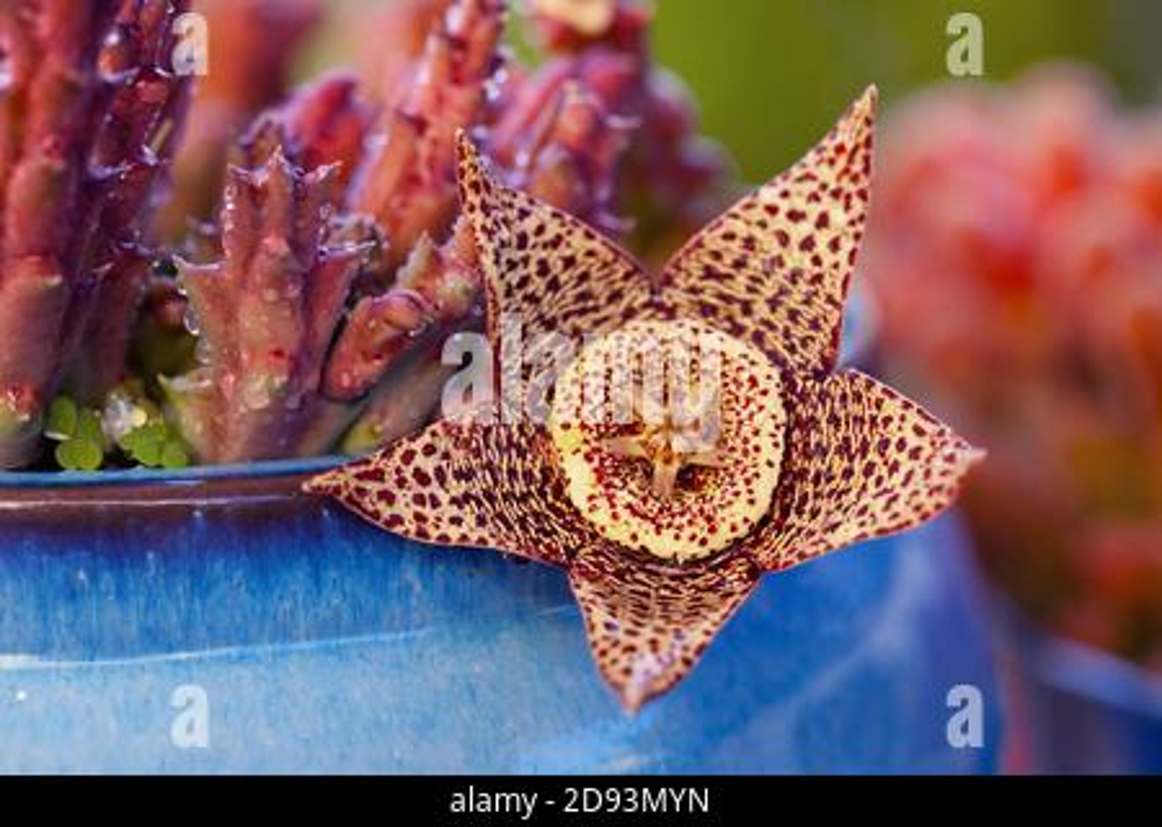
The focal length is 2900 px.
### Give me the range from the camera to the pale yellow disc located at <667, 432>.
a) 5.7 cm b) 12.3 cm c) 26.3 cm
c) 26.3 cm

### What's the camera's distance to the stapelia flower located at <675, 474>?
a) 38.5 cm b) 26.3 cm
b) 26.3 cm

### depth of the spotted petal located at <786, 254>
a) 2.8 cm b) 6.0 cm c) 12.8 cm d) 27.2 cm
d) 27.2 cm

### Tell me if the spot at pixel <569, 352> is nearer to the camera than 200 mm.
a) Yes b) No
b) No

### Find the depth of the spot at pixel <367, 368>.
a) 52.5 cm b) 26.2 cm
b) 26.2 cm

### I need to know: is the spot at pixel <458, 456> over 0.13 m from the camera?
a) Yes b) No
a) Yes

